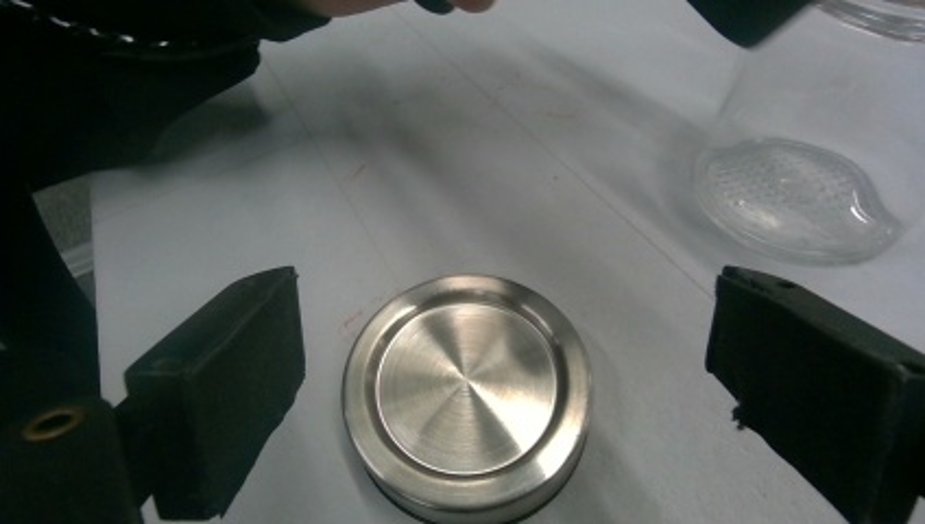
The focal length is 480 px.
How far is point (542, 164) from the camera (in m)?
0.216
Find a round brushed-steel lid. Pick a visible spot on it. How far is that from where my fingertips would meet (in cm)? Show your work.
Where the fingertips would meet: at (499, 289), depth: about 11.2 cm
Round brushed-steel lid: at (467, 376), depth: about 13.6 cm
Forward = object depth - fingertip depth = 13.6 - 11.2 = 2.4 cm
Right of the fingertips: about -0.7 cm
Down from the fingertips: about 2.6 cm
Straight-line distance = sqrt(forward^2 + right^2 + down^2) = sqrt(2.4^2 + (-0.7)^2 + 2.6^2) = 3.6 cm
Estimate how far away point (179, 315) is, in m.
0.180
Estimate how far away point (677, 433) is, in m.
0.139
